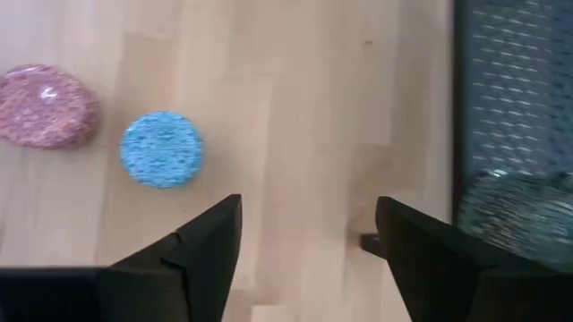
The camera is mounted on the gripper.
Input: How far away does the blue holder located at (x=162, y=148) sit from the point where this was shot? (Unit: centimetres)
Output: approx. 22.7cm
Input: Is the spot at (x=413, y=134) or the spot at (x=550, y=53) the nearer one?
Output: the spot at (x=550, y=53)
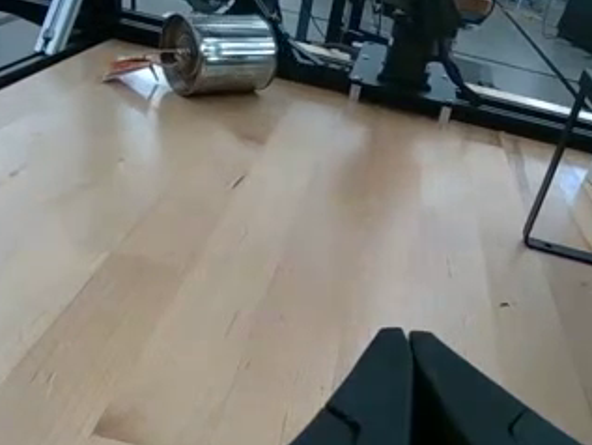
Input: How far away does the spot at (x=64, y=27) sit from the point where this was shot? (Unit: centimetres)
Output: approx. 64.4cm
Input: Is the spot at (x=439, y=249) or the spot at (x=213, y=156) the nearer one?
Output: the spot at (x=439, y=249)
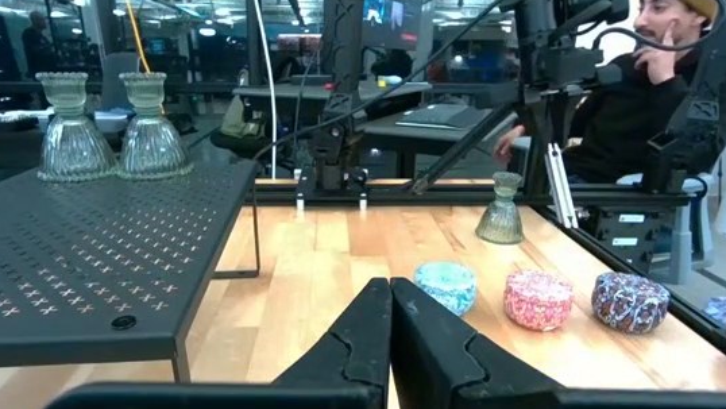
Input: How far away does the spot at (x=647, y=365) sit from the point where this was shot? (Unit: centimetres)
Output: approx. 37.8cm
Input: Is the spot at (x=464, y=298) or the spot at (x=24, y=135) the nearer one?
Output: the spot at (x=464, y=298)
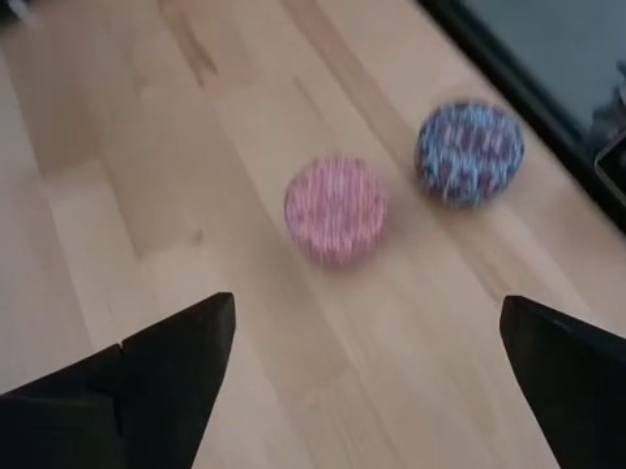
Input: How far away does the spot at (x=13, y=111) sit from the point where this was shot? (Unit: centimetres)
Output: approx. 36.1cm
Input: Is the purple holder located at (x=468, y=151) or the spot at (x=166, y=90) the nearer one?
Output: the purple holder located at (x=468, y=151)
